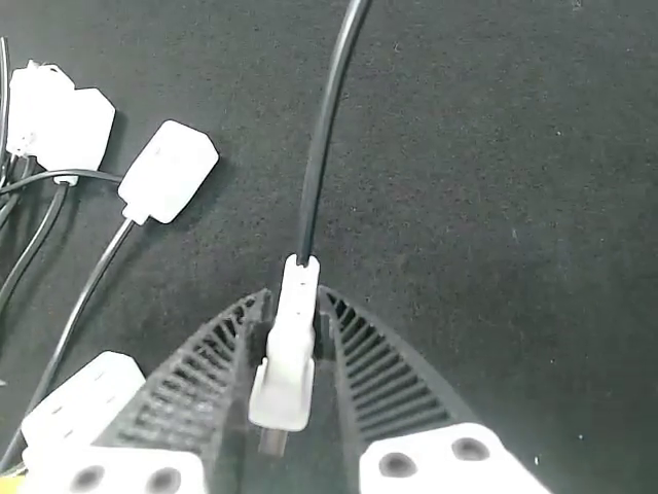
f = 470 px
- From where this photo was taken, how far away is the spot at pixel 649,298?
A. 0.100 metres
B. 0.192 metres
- B
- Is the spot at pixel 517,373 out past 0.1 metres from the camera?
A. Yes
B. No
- A
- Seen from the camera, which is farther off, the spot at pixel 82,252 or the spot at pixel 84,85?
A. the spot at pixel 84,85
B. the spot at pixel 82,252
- A
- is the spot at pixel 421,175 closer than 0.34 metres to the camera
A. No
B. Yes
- B
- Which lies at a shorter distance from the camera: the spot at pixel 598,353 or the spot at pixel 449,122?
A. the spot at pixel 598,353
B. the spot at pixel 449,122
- A
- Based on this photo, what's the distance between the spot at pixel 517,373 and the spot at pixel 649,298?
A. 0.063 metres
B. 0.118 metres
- A
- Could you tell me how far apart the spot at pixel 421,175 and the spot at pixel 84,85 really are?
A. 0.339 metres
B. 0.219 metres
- B
